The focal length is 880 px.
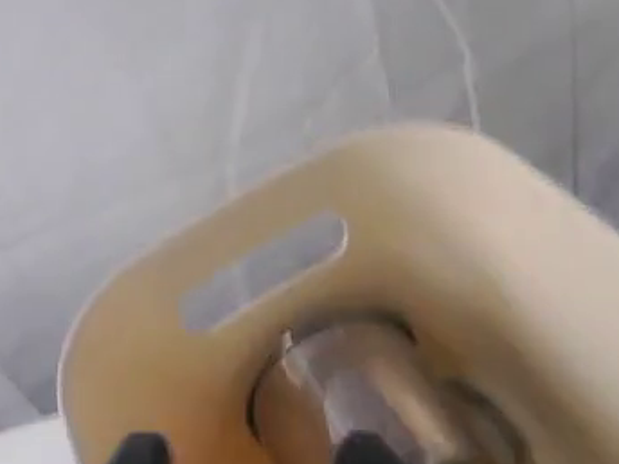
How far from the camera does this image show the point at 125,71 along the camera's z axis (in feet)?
1.37

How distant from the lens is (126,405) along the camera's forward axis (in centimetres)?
32.3

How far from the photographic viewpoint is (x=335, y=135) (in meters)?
0.47

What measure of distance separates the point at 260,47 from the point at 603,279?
20.8cm

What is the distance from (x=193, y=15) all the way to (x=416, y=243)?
14.7 cm

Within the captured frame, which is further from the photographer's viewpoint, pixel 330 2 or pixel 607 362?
pixel 330 2

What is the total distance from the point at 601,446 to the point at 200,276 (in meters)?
0.16

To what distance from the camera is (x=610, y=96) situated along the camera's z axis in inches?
19.19

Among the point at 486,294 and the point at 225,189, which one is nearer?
the point at 486,294

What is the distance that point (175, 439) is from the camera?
1.175 feet

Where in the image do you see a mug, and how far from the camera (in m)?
[360, 391], 0.366 m

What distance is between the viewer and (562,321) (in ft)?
1.04

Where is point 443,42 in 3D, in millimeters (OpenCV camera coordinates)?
(65, -93, 444)

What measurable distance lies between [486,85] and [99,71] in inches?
7.72

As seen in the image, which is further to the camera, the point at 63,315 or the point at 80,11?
the point at 63,315

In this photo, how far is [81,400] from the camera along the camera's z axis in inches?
11.65

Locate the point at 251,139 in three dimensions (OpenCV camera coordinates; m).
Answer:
(-0.031, -0.048, 0.461)

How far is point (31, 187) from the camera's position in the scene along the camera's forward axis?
0.46 m
